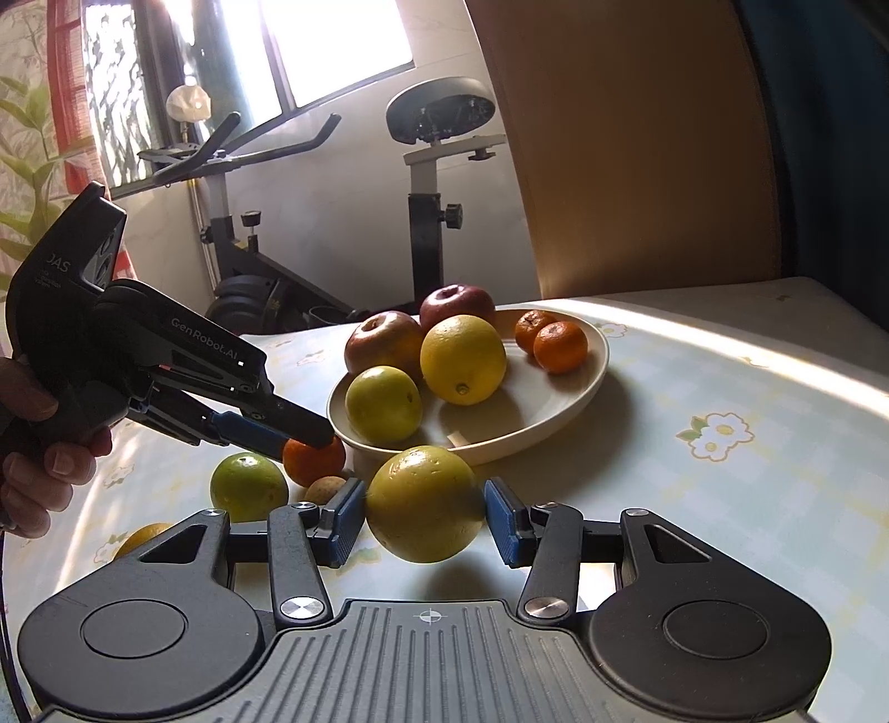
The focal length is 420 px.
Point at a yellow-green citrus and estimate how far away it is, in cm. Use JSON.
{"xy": [422, 504], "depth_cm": 12.1}
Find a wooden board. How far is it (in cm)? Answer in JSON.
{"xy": [628, 150], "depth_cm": 35.6}
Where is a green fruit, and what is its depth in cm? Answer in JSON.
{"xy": [248, 484], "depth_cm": 20.6}
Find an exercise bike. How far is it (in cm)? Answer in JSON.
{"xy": [218, 197], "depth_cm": 92.5}
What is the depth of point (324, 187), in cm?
113.0
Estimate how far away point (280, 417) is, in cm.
19.9
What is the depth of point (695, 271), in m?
0.39
